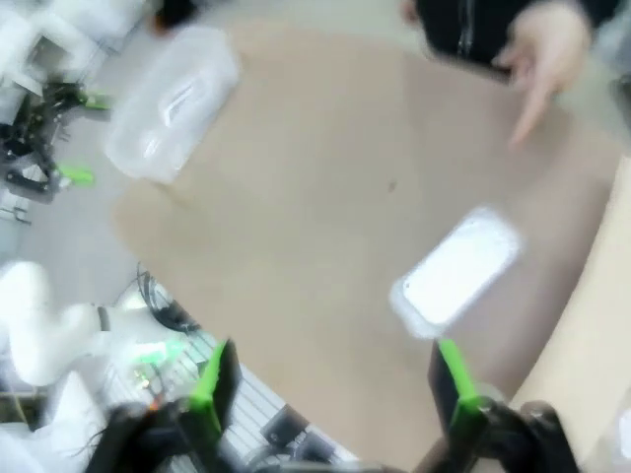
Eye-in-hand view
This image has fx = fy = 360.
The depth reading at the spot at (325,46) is 62.8 centimeters.
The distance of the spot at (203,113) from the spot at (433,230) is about 50.5 centimeters.
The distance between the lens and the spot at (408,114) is 52.6 centimeters.
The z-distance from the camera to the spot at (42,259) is 254.3 centimeters.
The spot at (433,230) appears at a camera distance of 47.2 centimeters.
